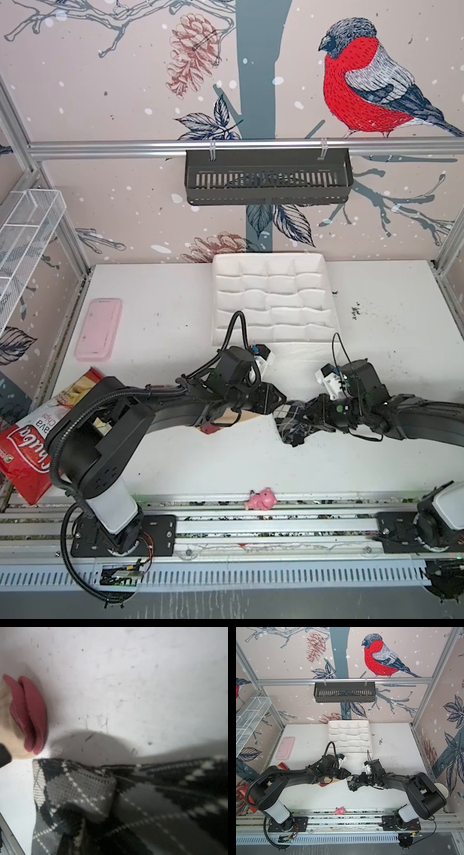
[INFO] range to point <116, 663>: 80 mm
[INFO] range to the tan sock at <1, 722>: 171 mm
[INFO] nearer to lens (point <15, 726> / point <25, 791>): point <15, 726>
[INFO] proximity winner point <70, 691> vs point <168, 851>: point <168, 851>
[INFO] camera depth of point <59, 702>: 112 mm
